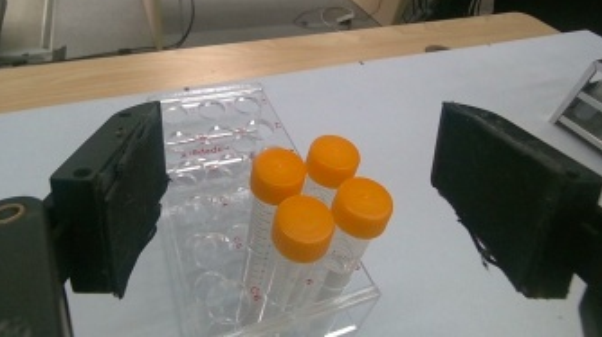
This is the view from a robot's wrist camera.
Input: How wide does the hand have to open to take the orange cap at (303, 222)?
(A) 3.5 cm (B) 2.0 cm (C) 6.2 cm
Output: B
